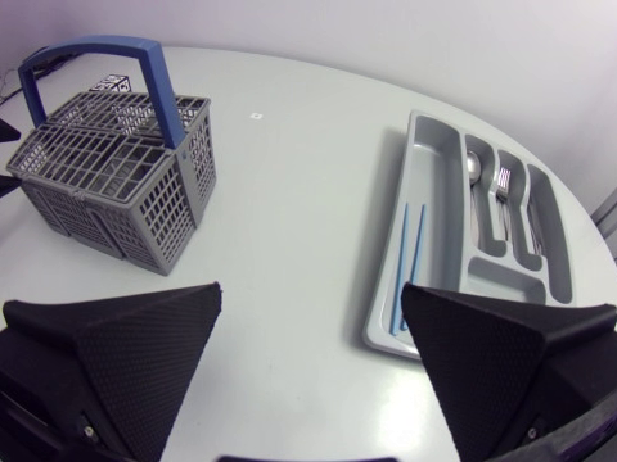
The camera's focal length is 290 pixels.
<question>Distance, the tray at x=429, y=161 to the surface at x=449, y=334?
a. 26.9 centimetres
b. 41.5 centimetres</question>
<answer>b.</answer>
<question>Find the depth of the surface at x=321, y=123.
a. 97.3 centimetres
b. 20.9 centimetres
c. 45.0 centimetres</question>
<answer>c.</answer>
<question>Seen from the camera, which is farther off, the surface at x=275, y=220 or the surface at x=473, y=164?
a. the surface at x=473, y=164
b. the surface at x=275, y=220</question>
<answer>a.</answer>
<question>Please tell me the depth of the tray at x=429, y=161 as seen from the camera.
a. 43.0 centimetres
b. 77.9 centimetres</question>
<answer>a.</answer>
